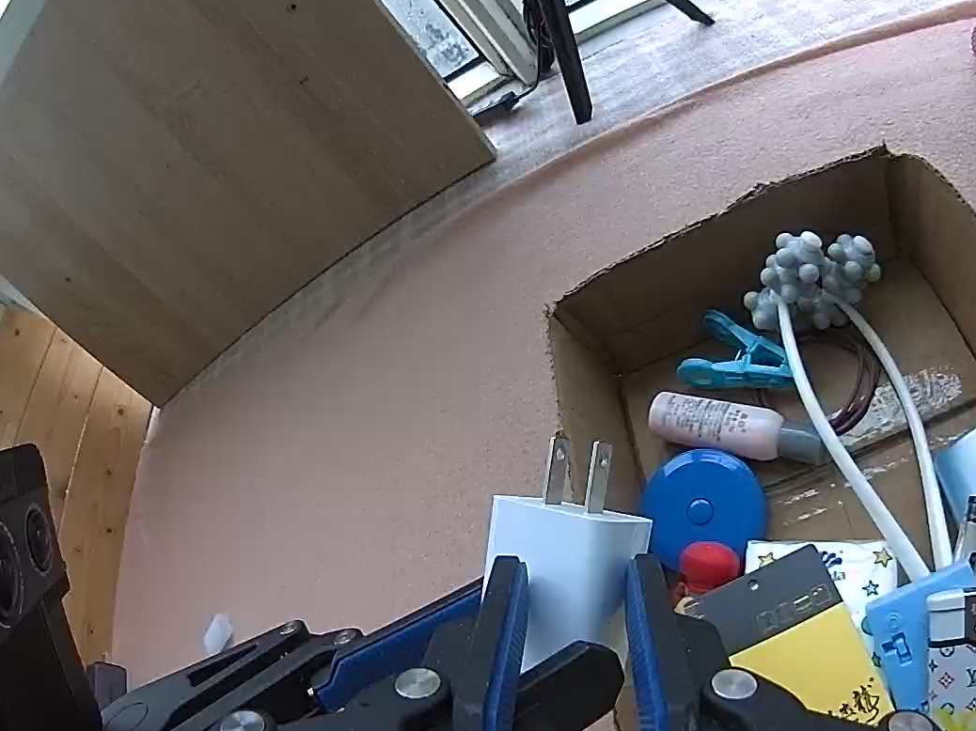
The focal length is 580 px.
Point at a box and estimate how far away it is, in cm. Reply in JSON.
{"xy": [975, 342], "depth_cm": 19.0}
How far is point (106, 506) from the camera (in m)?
0.54
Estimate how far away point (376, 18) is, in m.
0.33
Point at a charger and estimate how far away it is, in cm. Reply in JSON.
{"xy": [573, 550], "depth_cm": 11.1}
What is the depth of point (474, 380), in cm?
33.4
